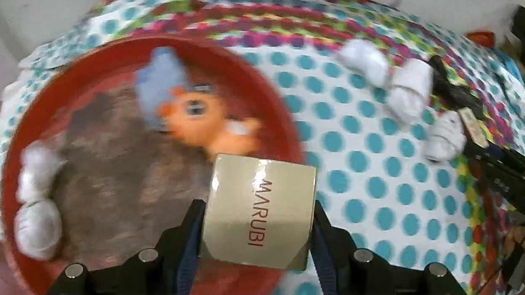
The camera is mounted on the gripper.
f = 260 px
object width the beige MARUBI box at 258,218: 4.2 cm
distance from the round red tray at 225,293 to the orange toy at 195,118: 14.9 cm
the orange toy at 195,118 z distance from camera: 19.2 cm
